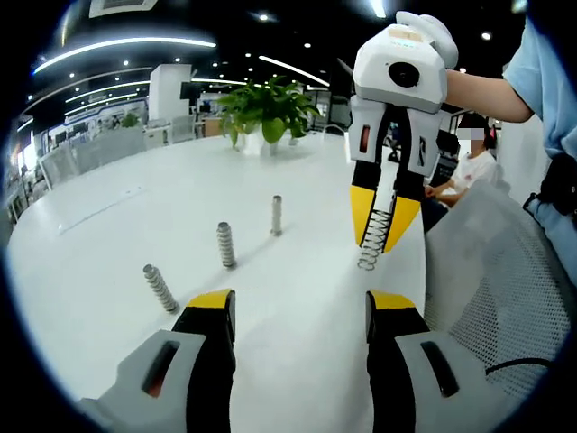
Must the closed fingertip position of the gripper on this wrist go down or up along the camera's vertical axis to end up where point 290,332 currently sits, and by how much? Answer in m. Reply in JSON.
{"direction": "down", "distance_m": 0.050}

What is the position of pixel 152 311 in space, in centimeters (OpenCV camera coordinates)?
(-14.5, 10.2, 13.1)

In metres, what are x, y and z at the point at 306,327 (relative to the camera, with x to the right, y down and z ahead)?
(0.009, 0.106, 0.152)

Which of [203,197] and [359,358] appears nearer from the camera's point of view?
[359,358]

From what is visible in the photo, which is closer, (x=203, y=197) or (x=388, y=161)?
(x=203, y=197)

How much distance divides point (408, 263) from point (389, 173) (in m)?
0.518

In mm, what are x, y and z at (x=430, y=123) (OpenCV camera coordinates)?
(112, -73, 119)

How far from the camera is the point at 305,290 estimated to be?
19.1cm

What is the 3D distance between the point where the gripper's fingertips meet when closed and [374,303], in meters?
0.048

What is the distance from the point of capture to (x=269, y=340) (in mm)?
136

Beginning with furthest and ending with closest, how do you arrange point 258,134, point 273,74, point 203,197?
1. point 273,74
2. point 258,134
3. point 203,197

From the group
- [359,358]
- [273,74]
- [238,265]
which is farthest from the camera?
[273,74]

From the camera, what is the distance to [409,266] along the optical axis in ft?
0.748

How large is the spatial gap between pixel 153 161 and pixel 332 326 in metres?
0.787

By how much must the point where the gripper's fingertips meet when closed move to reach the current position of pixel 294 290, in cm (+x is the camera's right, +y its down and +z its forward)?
(-0.6, 2.6, 7.4)

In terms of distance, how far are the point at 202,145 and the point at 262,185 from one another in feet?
2.060

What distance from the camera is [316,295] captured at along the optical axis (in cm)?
18.5

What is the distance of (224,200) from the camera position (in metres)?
0.351

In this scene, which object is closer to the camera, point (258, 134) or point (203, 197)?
point (203, 197)

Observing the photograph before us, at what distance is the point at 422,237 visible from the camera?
0.295 m

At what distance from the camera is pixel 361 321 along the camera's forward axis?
0.516ft

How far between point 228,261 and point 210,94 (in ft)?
20.542

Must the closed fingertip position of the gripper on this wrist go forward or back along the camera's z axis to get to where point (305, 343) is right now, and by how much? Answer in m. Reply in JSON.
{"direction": "forward", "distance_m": 0.021}

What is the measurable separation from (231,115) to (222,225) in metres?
0.603

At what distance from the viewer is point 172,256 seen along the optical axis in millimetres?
204

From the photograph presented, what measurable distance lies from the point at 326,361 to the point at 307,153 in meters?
0.757

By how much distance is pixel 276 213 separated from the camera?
0.842ft
